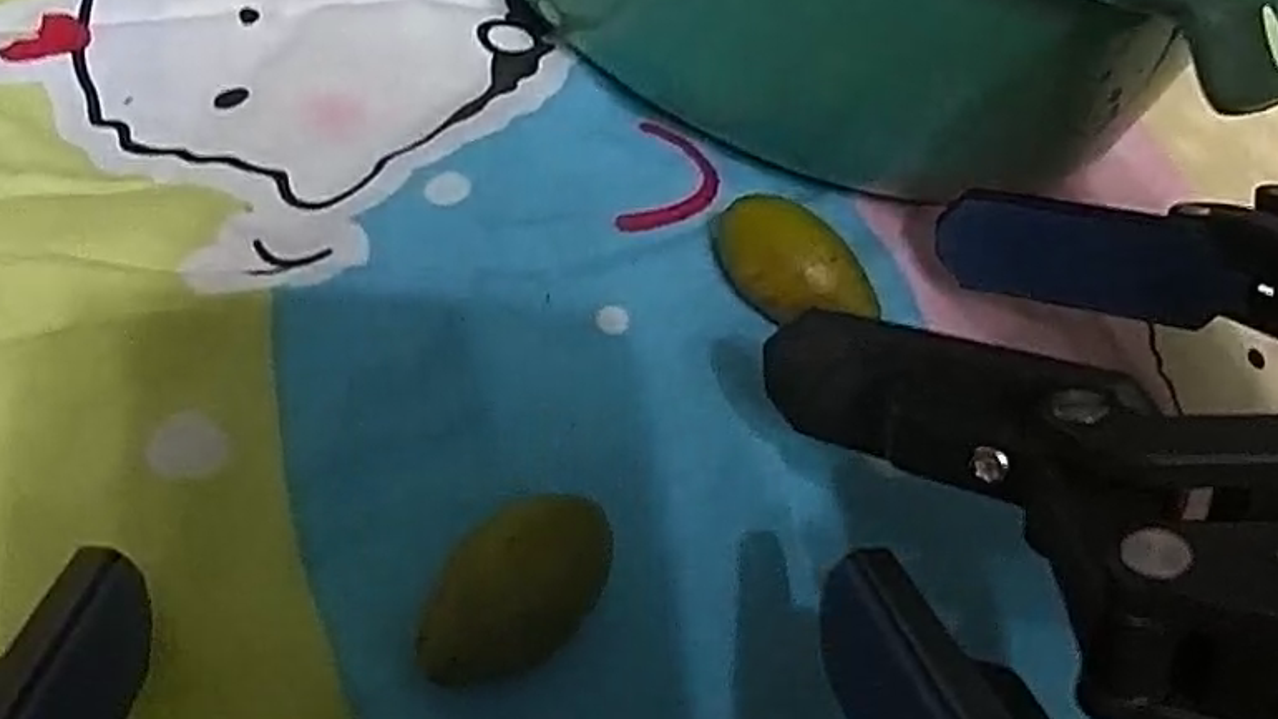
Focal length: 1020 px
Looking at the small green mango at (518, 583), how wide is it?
around 1.9 cm
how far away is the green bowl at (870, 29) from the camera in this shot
around 15.4 cm
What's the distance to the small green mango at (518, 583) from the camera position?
around 12.2 cm
